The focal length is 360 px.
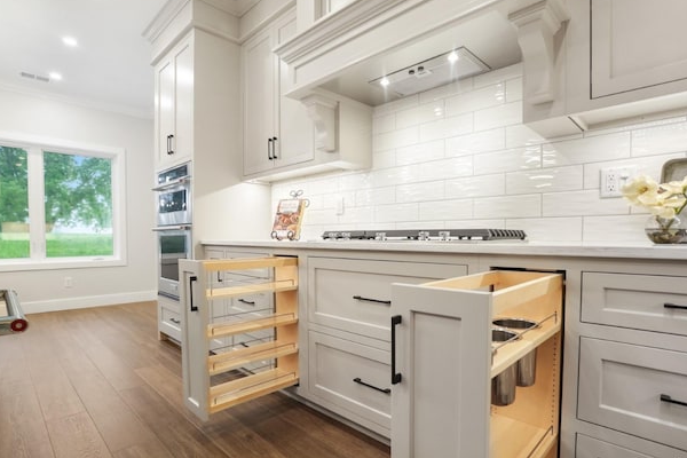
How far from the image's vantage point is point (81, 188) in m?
4.68

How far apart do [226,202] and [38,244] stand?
3145 mm

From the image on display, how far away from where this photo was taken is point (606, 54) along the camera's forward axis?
1206 mm

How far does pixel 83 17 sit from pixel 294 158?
212 cm

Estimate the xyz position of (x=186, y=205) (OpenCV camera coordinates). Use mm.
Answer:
(-1203, -180, 2761)

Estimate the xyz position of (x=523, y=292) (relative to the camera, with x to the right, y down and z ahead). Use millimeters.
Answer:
(411, 145, 826)

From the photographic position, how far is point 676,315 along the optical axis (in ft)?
2.93

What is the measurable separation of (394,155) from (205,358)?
4.88 ft

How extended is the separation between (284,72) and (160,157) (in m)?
1.44

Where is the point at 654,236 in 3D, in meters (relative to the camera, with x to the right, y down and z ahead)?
(1.02, 0.02, 1.18)

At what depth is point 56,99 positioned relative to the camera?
14.3 feet

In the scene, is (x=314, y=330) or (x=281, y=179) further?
(x=281, y=179)

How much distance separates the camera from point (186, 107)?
2.78 meters

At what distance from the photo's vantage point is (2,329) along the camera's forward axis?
786mm

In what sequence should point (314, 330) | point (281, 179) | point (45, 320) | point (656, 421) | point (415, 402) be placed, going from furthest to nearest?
point (45, 320) → point (281, 179) → point (314, 330) → point (656, 421) → point (415, 402)

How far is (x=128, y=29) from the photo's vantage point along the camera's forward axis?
3026 millimetres

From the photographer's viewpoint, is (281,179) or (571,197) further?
(281,179)

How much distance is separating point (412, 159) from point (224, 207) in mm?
1535

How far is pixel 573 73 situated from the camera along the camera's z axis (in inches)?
50.1

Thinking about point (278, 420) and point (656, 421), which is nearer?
point (656, 421)

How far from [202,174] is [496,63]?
2.07 meters

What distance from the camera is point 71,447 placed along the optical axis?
5.14 feet

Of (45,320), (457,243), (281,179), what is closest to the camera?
(457,243)
